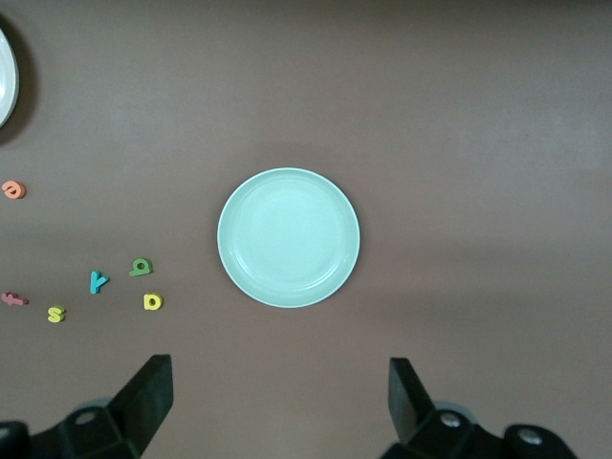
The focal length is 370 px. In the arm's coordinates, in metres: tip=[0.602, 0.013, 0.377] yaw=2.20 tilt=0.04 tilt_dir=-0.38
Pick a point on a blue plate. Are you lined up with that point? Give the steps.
Blue plate: pixel (288, 233)
Going straight down, the gripper lands at: (306, 237)
Error right in the picture ≈ -0.025 m
Error up in the picture ≈ 0.006 m
Picture right, in the arm's axes = (cos(yaw), sin(yaw)) = (cos(2.20), sin(2.20)) = (-0.589, 0.808)
Picture up, in the arm's axes = (-sin(yaw), cos(yaw)) = (-0.808, -0.589)
Move = error right × picture right + error up × picture up = -0.025 × (-0.589, 0.808) + 0.006 × (-0.808, -0.589) = (0.010, -0.024) m
Goal = tip + move = (0.602, 0.013) + (0.010, -0.024) = (0.612, -0.011) m
Length of the move = √(0.010² + (-0.024)²) = 0.026 m
Lined up (within 0.02 m)? 0.026 ≥ 0.02, so no
